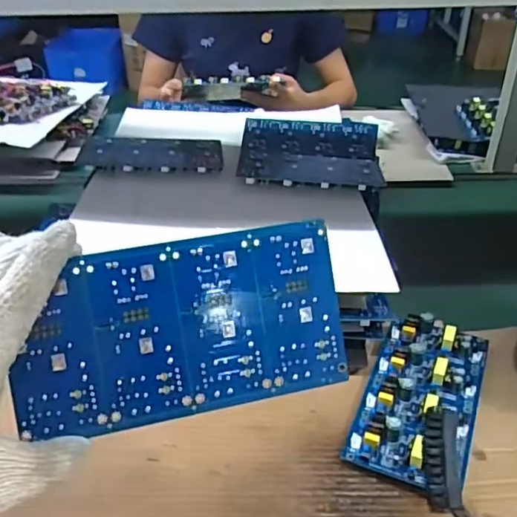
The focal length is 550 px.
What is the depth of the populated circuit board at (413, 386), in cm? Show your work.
Edge pixels: (454, 325), (398, 480)
True size: about 16.0 cm
Apparent size = sqrt((454 - 398)^2 + (480 - 325)^2) = 165 px
Depth = focal length * true size / apparent size = 550 * 16.0 / 165 = 53.3 cm
